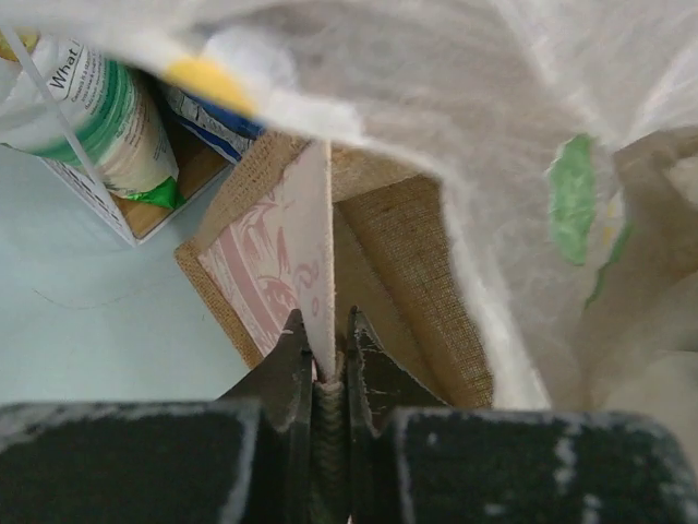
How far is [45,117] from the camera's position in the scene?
0.241 meters

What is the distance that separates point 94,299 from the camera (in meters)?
0.356

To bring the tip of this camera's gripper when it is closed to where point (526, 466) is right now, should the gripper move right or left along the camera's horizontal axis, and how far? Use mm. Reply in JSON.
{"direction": "right", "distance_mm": 16}

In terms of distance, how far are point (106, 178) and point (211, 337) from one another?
14.0 centimetres

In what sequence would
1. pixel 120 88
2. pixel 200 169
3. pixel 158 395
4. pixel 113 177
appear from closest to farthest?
pixel 120 88 → pixel 113 177 → pixel 158 395 → pixel 200 169

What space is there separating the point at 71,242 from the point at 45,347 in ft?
0.269

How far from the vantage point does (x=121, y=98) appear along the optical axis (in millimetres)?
283

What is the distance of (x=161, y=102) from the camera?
347 millimetres

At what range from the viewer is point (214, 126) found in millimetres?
334

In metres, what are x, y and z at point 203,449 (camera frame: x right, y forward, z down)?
(-0.010, 0.032, 0.013)

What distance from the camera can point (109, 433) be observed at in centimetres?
3.3

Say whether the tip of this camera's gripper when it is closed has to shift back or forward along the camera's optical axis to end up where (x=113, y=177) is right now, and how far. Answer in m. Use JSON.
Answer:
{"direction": "forward", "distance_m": 0.166}

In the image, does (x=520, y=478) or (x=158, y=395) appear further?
(x=158, y=395)

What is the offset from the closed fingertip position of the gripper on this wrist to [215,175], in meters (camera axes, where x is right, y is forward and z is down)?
(-0.109, 0.247, -0.093)

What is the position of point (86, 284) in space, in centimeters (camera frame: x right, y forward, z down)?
(-20.3, 35.8, 1.7)

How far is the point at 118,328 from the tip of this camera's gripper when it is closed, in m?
0.270

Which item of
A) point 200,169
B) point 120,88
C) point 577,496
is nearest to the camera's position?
point 577,496

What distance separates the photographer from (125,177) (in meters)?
0.325

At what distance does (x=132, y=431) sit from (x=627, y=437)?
0.116ft

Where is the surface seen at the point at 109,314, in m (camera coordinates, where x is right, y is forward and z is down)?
(-0.184, 0.356, 0.041)

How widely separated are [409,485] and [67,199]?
417mm

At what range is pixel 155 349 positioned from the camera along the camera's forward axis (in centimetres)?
35.7

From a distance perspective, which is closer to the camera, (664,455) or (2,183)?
(664,455)

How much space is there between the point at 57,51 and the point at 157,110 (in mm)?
117

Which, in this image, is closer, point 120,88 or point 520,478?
point 520,478

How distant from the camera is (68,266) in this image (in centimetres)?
35.8
